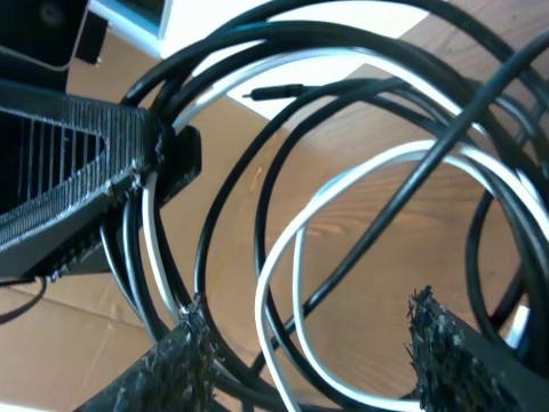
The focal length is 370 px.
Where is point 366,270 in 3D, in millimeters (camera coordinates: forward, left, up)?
(400, -101, -70)

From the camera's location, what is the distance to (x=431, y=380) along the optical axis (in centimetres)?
6.5

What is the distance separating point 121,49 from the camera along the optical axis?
2.866 ft

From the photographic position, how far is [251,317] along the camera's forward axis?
0.620m

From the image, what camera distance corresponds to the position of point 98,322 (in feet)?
2.738

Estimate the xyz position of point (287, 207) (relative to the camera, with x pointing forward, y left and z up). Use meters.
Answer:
(0.703, -0.026, -0.003)

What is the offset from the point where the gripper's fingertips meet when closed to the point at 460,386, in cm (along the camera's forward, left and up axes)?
(-3.4, -2.6, 0.4)

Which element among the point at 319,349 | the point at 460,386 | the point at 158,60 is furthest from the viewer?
the point at 158,60

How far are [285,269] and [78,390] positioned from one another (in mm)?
569

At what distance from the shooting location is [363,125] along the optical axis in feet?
1.859

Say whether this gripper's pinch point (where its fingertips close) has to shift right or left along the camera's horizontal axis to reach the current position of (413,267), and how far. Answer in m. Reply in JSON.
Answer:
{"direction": "right", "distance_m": 0.124}

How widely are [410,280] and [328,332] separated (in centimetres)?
12.4

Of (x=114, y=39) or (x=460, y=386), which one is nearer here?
(x=460, y=386)

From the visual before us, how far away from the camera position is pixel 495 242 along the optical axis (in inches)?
10.73

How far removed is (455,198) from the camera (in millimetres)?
329

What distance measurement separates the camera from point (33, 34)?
14.4 cm

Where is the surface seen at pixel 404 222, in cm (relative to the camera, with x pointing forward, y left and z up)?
(37.8, -13.5, -1.7)

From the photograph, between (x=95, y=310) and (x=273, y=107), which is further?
(x=273, y=107)

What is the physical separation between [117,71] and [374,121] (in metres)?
0.632

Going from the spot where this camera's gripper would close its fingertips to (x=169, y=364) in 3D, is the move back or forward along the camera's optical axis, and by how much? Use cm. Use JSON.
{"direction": "back", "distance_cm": 1.9}

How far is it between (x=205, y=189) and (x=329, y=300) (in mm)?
566

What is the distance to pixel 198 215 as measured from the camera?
0.922 m

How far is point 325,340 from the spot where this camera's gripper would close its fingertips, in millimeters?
341

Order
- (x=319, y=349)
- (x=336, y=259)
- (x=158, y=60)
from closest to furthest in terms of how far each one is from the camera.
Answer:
1. (x=319, y=349)
2. (x=336, y=259)
3. (x=158, y=60)

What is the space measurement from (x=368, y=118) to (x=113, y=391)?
1.809ft

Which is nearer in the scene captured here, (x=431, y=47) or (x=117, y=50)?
(x=431, y=47)

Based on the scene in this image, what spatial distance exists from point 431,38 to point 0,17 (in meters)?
0.499
